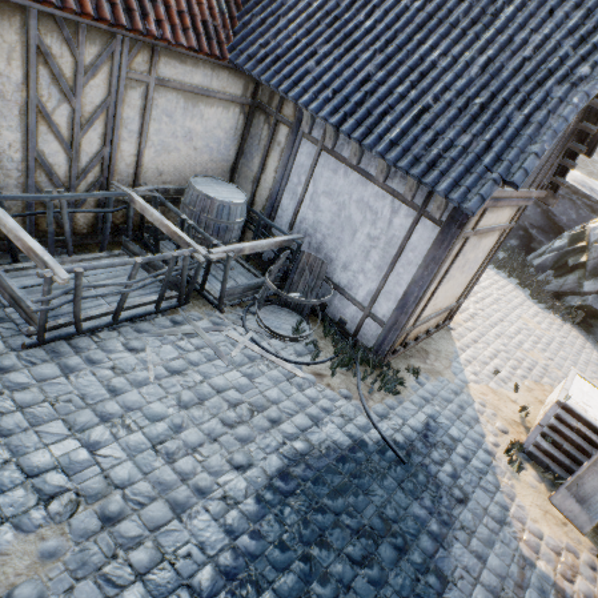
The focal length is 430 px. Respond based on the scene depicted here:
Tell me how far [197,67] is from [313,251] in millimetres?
3056

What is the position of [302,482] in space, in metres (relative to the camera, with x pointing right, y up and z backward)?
(0.06, -2.03, -4.54)

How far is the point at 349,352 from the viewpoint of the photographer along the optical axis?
669cm

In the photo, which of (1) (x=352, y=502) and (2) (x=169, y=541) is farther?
(1) (x=352, y=502)

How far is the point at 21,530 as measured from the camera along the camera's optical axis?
343 centimetres

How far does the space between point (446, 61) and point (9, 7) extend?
15.4 feet

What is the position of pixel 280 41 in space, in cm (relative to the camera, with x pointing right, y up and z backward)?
(-21, 356, -635)

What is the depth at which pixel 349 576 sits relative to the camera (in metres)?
3.84

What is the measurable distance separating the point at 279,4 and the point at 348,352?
522 centimetres

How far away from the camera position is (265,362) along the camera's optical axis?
19.6 feet

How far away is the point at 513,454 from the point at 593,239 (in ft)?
33.5

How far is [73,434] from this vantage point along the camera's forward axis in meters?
4.23

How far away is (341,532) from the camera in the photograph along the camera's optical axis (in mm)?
4189

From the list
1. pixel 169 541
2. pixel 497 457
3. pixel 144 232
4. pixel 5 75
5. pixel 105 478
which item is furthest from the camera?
pixel 144 232

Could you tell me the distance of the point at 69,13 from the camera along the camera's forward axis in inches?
199

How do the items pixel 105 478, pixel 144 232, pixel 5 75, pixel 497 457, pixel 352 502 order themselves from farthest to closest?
pixel 144 232 → pixel 497 457 → pixel 5 75 → pixel 352 502 → pixel 105 478

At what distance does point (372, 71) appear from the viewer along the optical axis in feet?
18.7

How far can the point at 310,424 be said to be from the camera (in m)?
5.30

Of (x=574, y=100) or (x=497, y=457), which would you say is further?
(x=497, y=457)

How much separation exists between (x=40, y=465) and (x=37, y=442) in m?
0.25

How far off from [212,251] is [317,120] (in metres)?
2.73

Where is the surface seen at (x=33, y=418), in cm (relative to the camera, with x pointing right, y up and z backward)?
(-246, -115, -425)

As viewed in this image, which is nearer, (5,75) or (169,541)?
(169,541)
